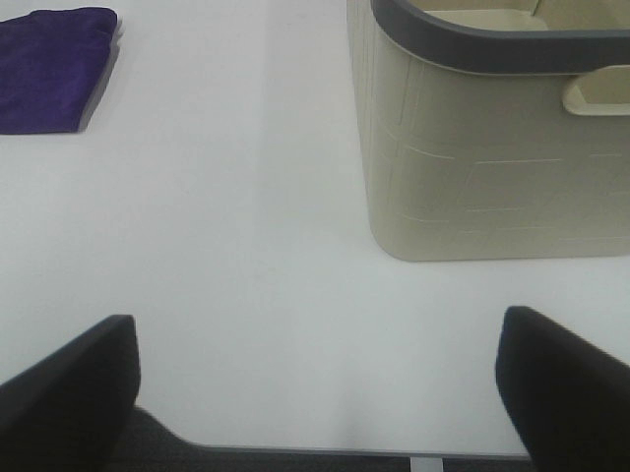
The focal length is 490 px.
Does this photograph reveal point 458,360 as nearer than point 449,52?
No

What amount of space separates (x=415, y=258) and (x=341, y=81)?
21.1 cm

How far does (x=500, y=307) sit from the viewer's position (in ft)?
1.18

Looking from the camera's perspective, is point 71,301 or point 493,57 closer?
point 493,57

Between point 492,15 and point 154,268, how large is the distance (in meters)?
0.46

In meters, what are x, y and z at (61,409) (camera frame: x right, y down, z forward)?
(-0.044, 0.033, 0.086)

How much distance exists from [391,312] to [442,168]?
13.0 centimetres

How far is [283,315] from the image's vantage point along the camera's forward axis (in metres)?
0.35

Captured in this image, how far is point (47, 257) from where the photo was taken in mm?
380

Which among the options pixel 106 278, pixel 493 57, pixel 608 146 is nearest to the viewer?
pixel 493 57

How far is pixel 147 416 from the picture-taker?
1.040 ft

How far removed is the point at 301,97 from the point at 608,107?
29.7 cm

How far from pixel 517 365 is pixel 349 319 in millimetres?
247

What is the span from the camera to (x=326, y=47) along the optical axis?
51.8 centimetres

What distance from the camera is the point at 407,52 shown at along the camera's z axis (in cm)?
21.2

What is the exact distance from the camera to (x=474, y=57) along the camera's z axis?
7.85 inches

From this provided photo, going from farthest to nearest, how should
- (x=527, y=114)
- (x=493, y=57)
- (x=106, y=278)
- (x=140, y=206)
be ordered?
(x=140, y=206), (x=106, y=278), (x=527, y=114), (x=493, y=57)

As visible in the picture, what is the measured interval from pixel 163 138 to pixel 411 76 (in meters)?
0.29

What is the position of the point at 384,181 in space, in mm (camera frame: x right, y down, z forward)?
(43, -24, 309)

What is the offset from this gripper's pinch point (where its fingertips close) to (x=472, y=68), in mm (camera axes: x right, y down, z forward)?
(65, -93, 83)

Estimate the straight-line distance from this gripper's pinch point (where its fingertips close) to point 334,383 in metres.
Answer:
0.22

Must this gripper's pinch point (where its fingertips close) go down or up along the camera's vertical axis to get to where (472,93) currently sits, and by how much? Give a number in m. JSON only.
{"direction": "up", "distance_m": 0.086}

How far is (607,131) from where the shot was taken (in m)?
0.24

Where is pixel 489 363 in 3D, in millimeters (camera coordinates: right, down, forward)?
(119, 98, 337)

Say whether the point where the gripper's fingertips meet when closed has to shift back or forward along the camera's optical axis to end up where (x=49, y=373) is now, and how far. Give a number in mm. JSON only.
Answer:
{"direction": "back", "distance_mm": 32}

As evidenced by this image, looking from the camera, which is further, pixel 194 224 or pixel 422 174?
pixel 194 224

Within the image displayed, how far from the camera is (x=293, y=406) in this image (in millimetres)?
321
